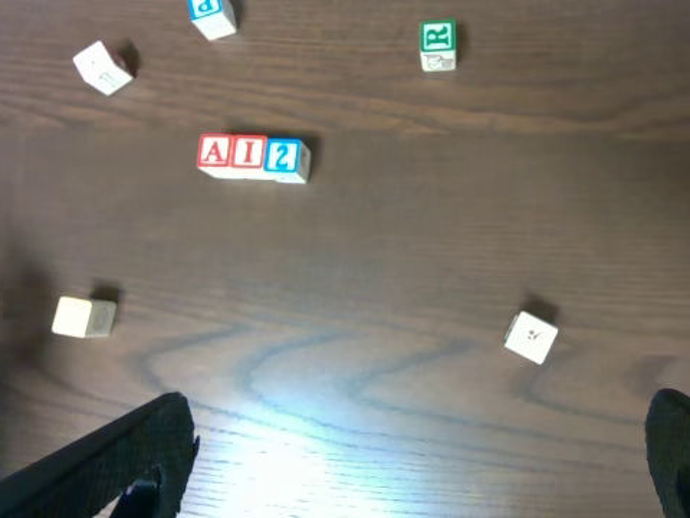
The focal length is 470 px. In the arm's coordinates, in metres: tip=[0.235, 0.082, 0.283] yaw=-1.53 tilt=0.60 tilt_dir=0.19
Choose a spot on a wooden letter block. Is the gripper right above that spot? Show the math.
Wooden letter block: at (437, 30)
Where the gripper would land: (449, 360)
Error right in the image ≈ -0.007 m
Error up in the image ≈ 0.273 m
Image right, in the arm's axes = (cos(yaw), sin(yaw)) = (cos(-1.53), sin(-1.53)) = (0.041, -0.999)
Image up, in the arm's axes = (-sin(yaw), cos(yaw)) = (0.999, 0.041)
Move = error right × image right + error up × image up = -0.007 × (0.041, -0.999) + 0.273 × (0.999, 0.041) = (0.272, 0.018) m
New position = tip + move = (0.235, 0.082) + (0.272, 0.018) = (0.507, 0.100) m
Distance to move = √(0.272² + 0.018²) = 0.273 m
Lined up (within 0.02 m)? 0.273 ≥ 0.02, so no
